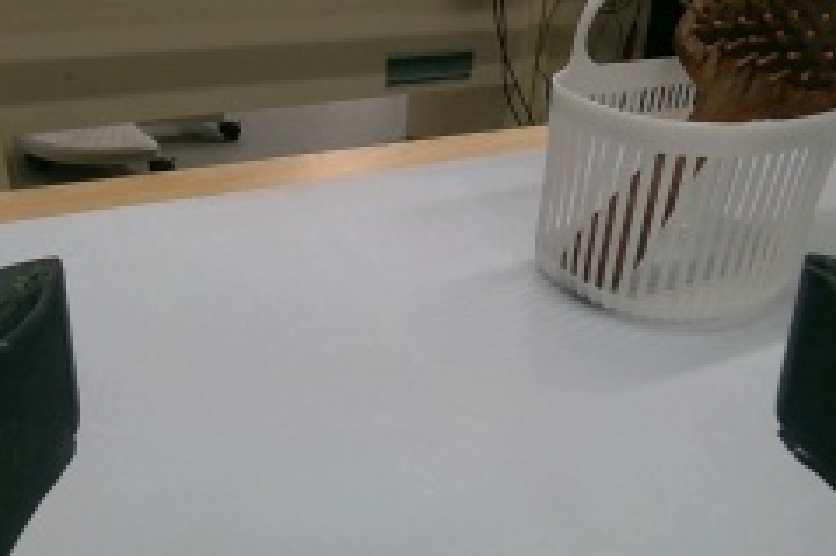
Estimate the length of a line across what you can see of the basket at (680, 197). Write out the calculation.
Real span ≈ 12.1 cm
Edge pixels: (552, 105), (818, 194)
Apparent span = √((818 - 552)² + (194 - 105)²) = 280 px
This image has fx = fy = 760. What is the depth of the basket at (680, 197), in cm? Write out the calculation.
Depth = focal length × real span / apparent span = 760 × 12.1 / 280 = 32.8 cm
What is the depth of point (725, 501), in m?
0.241
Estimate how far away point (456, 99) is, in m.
1.870
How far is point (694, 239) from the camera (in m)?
0.321
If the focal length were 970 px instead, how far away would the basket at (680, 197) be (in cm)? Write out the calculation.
Depth = focal length × real span / apparent span = 970 × 12.1 / 280 = 41.9 cm
